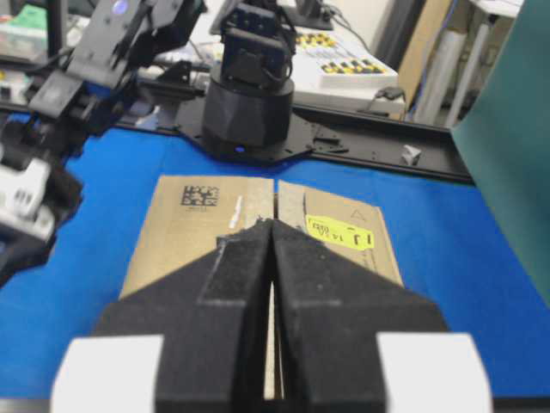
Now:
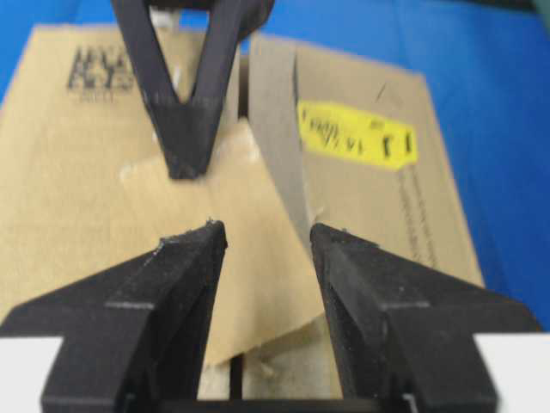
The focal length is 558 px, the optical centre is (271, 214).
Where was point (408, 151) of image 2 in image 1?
[369, 243]
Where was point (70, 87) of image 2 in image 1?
[183, 203]
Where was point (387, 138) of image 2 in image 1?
[356, 235]
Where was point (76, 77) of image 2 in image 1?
[186, 199]
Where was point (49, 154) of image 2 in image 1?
[175, 232]
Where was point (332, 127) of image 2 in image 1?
[324, 228]
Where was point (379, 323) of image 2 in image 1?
on the gripper
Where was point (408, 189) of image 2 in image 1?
[368, 259]
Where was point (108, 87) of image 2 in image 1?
[203, 204]
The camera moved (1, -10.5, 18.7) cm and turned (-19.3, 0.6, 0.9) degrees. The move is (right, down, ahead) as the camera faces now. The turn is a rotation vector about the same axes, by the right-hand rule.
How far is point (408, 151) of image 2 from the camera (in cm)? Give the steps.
Same point in image 1: (369, 243)
Lens distortion: small
Corrected for the turn = (369, 243) rotated by (19.3, -0.6, -0.9) degrees = (366, 49)
Shift in y = 49 - 151 = -102 px
Pixels from centre = 49 - 214 = -165 px
Depth = (focal length * move down - pixels from centre * move ahead) / shift = (558 * (-10.5) - (-165) * 18.7) / (-102) = (-5859 - (-3085.5)) / (-102) = -2773.5 / (-102) = 27.2 cm
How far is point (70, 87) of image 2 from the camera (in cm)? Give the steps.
Same point in image 1: (183, 203)
Lens distortion: small
Corrected for the turn = (183, 203) rotated by (19.3, -0.6, -0.9) degrees = (169, 8)
Shift in x = 169 - 70 = 99 px
Pixels from centre = 169 - 271 = -102 px
Depth = (focal length * move right - pixels from centre * move ahead) / shift = (558 * 1 - (-102) * 18.7) / 99 = (558 - (-1907.4)) / 99 = 2465.4 / 99 = 24.9 cm
